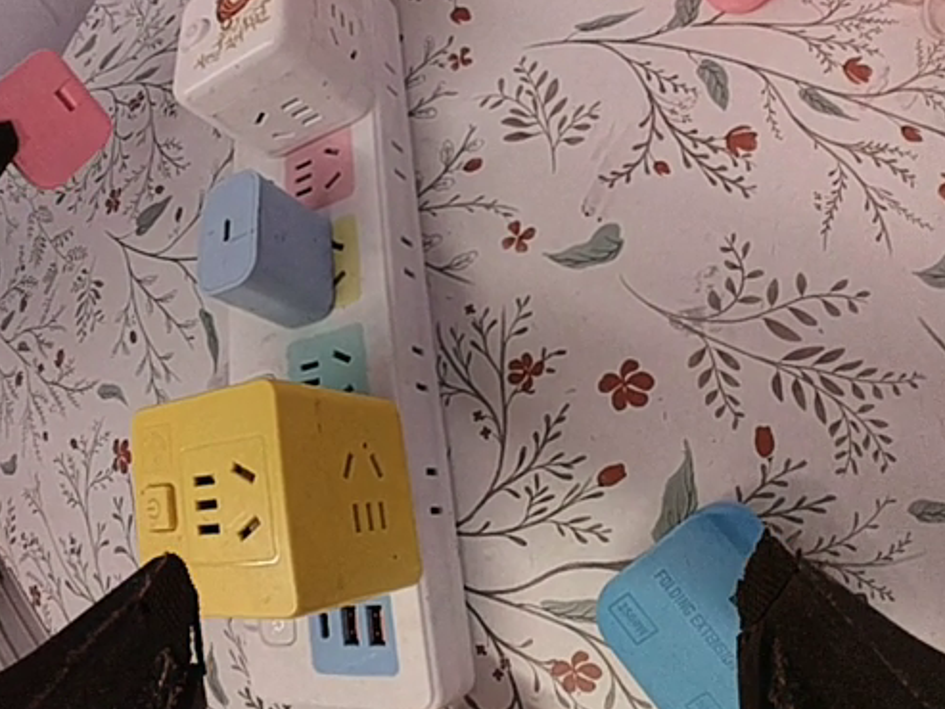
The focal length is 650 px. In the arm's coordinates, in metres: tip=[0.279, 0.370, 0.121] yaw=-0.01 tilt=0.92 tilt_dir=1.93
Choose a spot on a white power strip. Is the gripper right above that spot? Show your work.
White power strip: pixel (422, 673)
Where the gripper would land: (624, 550)
Error right in the picture ~ -0.056 m
Error up in the picture ~ -0.037 m
Picture right, in the arm's axes = (cos(yaw), sin(yaw)) = (cos(-0.01), sin(-0.01)) = (1.000, -0.010)
Picture up, in the arm's axes = (-sin(yaw), cos(yaw)) = (0.010, 1.000)
Move = error right * picture right + error up * picture up = -0.056 * (1.000, -0.010) + (-0.037) * (0.010, 1.000) = (-0.056, -0.036) m
New position = tip + move = (0.279, 0.370) + (-0.056, -0.036) = (0.223, 0.334) m
Length of the move = sqrt((-0.056)**2 + (-0.036)**2) = 0.067 m
Lined up (within 0.02 m)? 0.067 >= 0.02, so no
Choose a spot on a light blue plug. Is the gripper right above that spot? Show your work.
Light blue plug: pixel (263, 248)
Where the gripper would land: (624, 550)
Error right in the picture ~ -0.087 m
Error up in the picture ~ 0.093 m
Picture right, in the arm's axes = (cos(yaw), sin(yaw)) = (cos(-0.01), sin(-0.01)) = (1.000, -0.010)
Picture up, in the arm's axes = (-sin(yaw), cos(yaw)) = (0.010, 1.000)
Move = error right * picture right + error up * picture up = -0.087 * (1.000, -0.010) + 0.093 * (0.010, 1.000) = (-0.086, 0.094) m
New position = tip + move = (0.279, 0.370) + (-0.086, 0.094) = (0.193, 0.464) m
Length of the move = sqrt((-0.086)**2 + 0.094**2) = 0.127 m
Lined up (within 0.02 m)? 0.127 >= 0.02, so no
